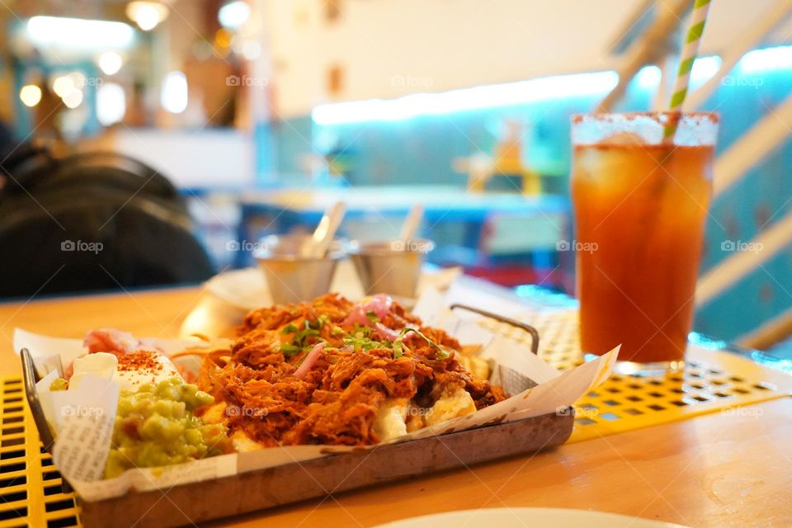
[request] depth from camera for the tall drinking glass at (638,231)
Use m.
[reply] Roughly 0.59 m from the viewpoint.
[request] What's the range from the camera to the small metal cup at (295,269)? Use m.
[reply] Somewhere near 0.68 m.
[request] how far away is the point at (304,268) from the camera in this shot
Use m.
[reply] It's 0.68 m away.
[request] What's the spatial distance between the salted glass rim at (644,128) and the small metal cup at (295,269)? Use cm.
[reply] Best guess: 25 cm.
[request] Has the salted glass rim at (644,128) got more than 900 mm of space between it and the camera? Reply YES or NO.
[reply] NO
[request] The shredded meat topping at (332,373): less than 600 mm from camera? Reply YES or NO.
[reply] YES
